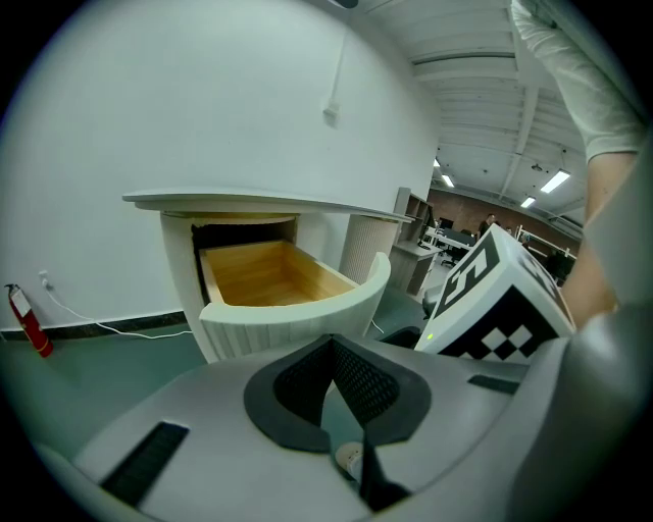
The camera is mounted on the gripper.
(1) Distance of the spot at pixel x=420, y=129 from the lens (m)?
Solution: roughly 1.29 m
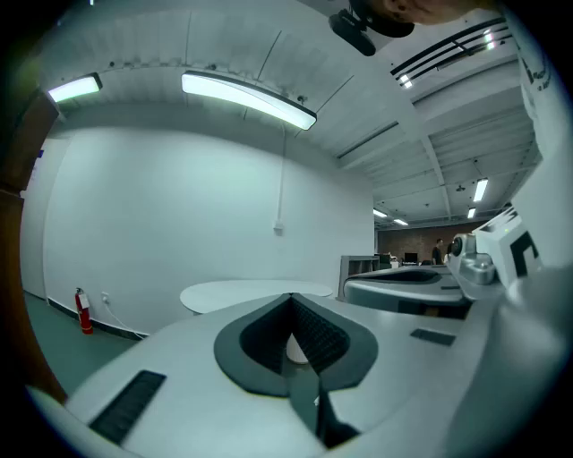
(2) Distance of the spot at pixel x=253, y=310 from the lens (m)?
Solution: roughly 0.08 m
